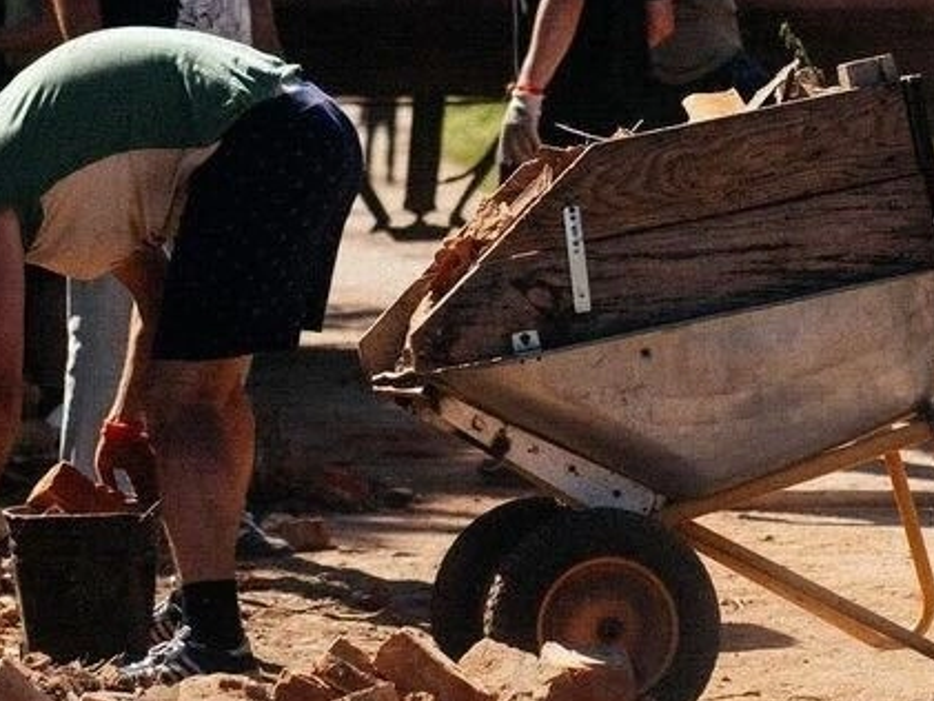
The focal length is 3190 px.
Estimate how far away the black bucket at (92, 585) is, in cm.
637.5
